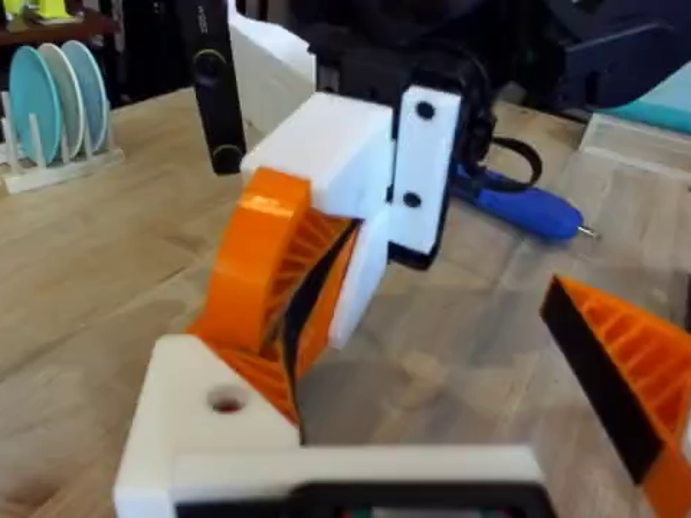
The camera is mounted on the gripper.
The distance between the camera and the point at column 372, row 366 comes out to thirty-nine centimetres.
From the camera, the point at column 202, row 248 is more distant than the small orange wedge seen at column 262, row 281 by thirty-four centimetres.
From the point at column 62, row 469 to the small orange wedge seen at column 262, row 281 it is twenty-three centimetres.
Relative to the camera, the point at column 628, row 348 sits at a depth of fourteen centimetres.
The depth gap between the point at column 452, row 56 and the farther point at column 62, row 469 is nine centimetres.
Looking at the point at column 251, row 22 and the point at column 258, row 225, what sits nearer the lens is the point at column 258, row 225.
